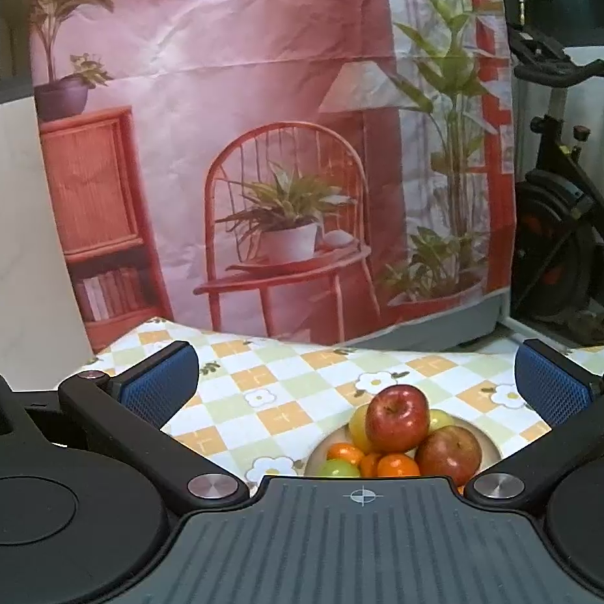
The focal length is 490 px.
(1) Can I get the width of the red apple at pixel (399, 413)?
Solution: Approximately 5.8 centimetres
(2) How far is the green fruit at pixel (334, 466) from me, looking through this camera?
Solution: Approximately 41.3 centimetres
